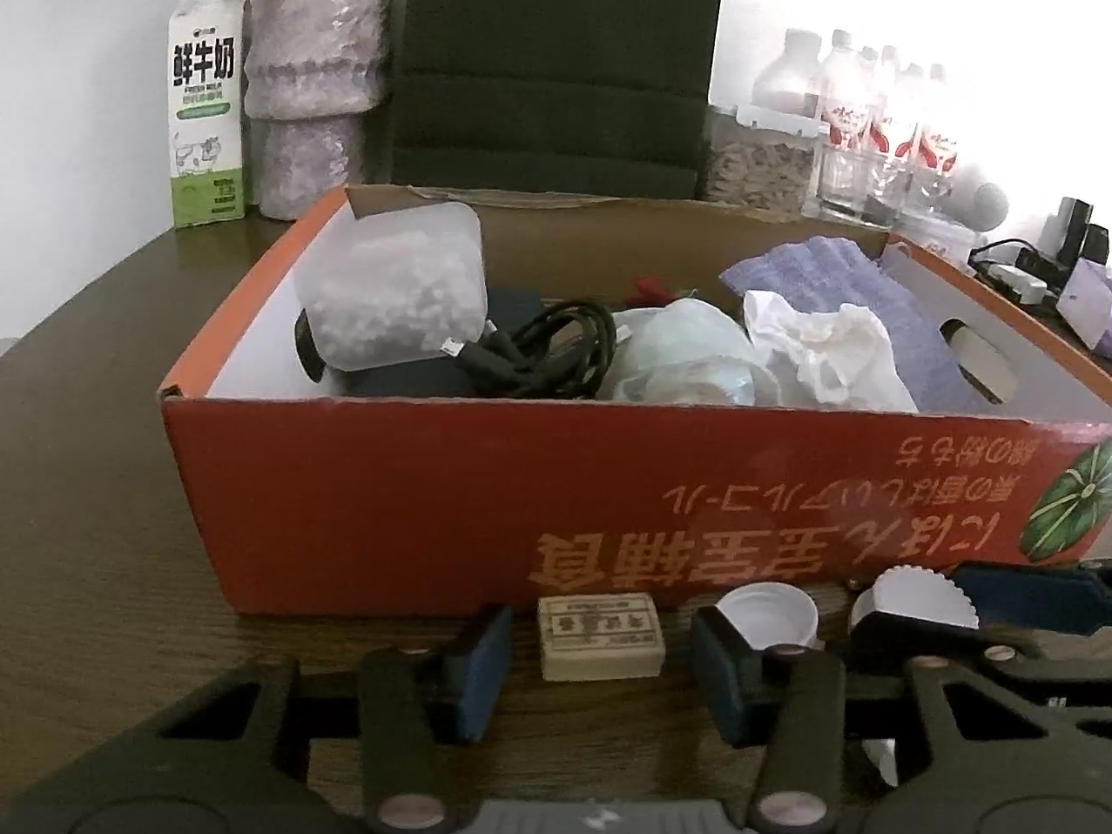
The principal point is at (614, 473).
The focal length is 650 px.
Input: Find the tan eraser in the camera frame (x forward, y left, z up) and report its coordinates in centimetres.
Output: (16.2, 0.1, -4.4)
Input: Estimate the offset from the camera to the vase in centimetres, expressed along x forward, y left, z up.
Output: (42.1, 23.7, 30.8)
